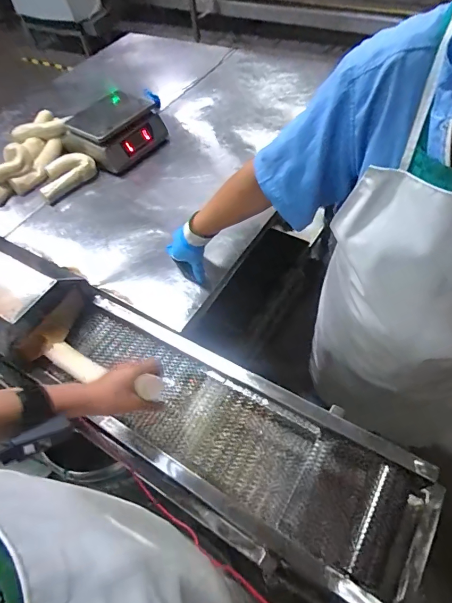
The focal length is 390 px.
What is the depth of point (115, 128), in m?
1.090
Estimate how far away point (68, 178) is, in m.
1.058
